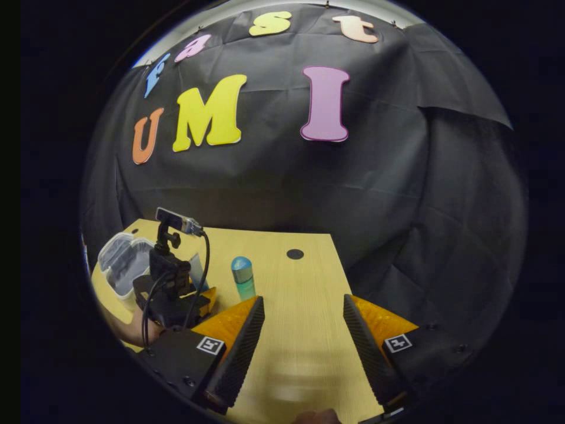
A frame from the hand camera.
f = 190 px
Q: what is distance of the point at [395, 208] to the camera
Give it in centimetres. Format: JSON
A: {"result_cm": 72.0}
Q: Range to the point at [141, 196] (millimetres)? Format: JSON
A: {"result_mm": 812}
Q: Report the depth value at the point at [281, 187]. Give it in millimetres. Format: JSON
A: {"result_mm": 740}
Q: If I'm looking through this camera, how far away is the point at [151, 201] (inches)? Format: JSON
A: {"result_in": 31.2}
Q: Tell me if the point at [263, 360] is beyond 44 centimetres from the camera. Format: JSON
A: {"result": false}
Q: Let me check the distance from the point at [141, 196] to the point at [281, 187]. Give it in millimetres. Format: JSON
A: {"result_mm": 739}
